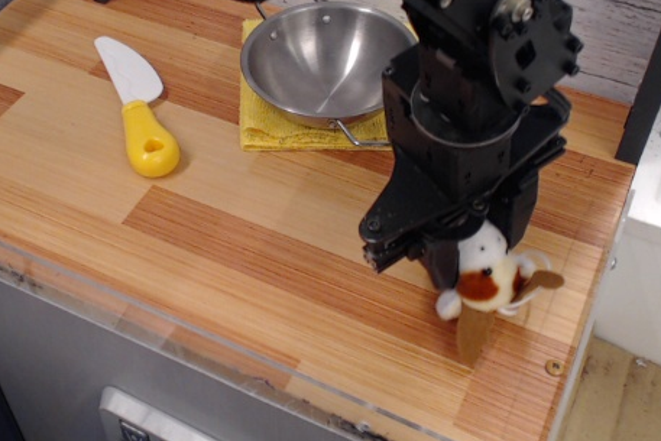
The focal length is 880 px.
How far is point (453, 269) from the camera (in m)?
0.38
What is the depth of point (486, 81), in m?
0.29
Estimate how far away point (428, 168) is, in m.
0.35
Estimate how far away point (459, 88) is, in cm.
29.7
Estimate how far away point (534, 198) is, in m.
0.38
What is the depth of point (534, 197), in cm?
37.8
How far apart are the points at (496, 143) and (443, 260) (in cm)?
7.5
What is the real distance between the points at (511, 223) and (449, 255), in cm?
4.2
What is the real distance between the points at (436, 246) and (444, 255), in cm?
1.1
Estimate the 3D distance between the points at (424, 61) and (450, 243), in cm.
9.1
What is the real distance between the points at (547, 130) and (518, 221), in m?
0.05
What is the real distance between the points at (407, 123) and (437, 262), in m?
0.06
